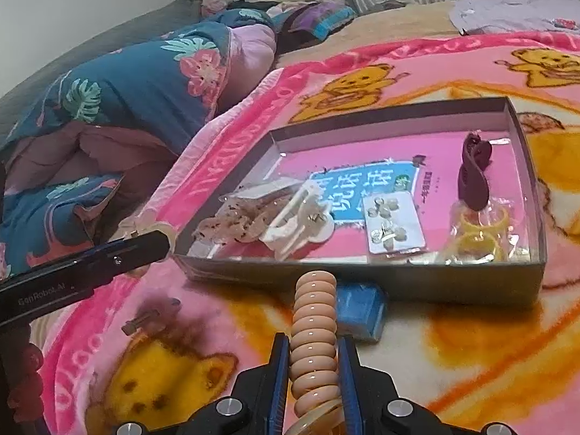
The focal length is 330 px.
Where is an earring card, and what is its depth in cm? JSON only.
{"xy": [391, 223], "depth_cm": 23.6}
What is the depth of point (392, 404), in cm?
7.5
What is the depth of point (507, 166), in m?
0.245
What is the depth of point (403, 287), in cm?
18.9
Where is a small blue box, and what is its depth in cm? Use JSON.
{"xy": [359, 311], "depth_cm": 18.6}
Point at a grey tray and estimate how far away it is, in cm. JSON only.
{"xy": [532, 212], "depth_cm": 17.9}
